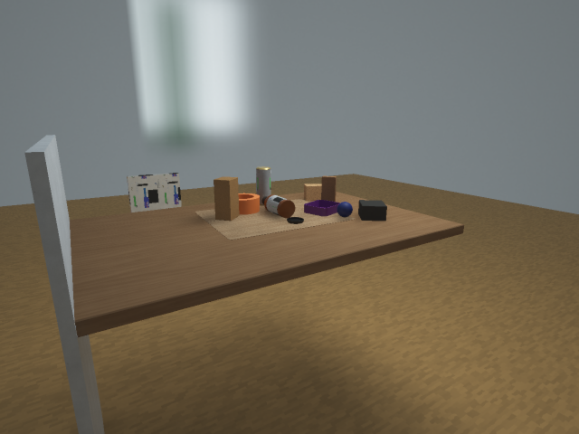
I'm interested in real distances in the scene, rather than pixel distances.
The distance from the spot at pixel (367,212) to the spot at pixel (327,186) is 21.3 cm.
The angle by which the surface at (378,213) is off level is 90°.
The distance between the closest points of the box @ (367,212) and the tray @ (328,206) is 6.0 cm.
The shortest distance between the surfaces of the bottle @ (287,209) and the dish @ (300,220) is 2.2 cm.
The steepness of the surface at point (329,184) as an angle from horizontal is 90°.
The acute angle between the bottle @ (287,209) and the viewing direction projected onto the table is 32°.
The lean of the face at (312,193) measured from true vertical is 0°.
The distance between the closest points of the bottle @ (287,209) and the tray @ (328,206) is 5.6 cm.
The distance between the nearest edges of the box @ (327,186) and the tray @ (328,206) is 1.7 cm.
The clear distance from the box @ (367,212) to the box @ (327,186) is 10.8 cm.
